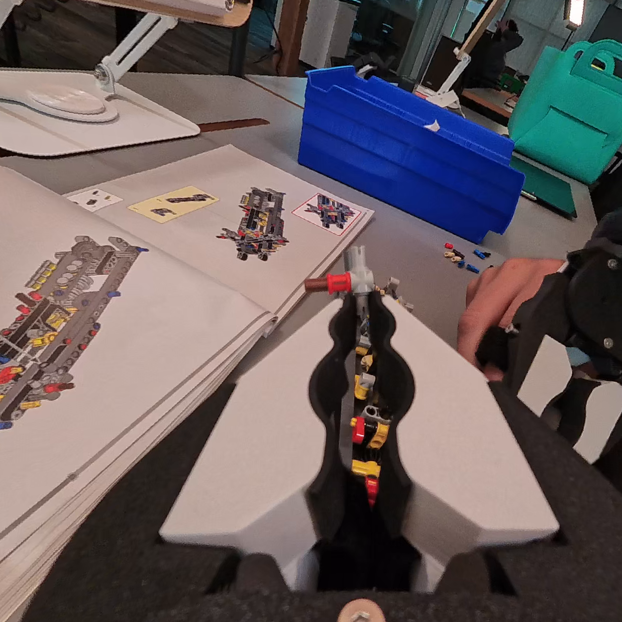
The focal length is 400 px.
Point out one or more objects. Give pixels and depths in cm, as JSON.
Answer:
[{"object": "blue bin", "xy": [407, 159], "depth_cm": 49.5}, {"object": "small grey connector", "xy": [358, 276], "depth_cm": 13.9}, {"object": "white document stand", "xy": [45, 103], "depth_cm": 45.0}, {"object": "open instruction book", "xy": [45, 335], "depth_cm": 22.9}]

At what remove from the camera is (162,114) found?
537 mm

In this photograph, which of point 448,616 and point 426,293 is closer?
point 448,616

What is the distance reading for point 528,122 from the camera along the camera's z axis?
3.835 feet

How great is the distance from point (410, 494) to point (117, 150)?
1.508ft

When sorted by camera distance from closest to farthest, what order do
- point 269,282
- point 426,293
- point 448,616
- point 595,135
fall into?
1. point 448,616
2. point 269,282
3. point 426,293
4. point 595,135

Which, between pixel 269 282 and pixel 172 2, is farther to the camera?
pixel 172 2

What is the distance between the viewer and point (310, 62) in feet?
16.648

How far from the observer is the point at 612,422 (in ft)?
0.639

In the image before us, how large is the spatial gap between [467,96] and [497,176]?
239.4 cm

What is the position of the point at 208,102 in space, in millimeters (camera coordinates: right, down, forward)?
(-135, -294, 640)

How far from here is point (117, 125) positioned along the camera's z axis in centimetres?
47.6

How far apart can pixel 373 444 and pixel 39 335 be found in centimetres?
18.2

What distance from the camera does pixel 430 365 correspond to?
3.83 inches

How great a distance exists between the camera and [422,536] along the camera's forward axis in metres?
0.065

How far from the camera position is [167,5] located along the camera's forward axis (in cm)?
40.2

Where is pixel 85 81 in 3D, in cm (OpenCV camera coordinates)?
(-24.9, -25.9, 53.7)

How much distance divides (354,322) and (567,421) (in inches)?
6.36
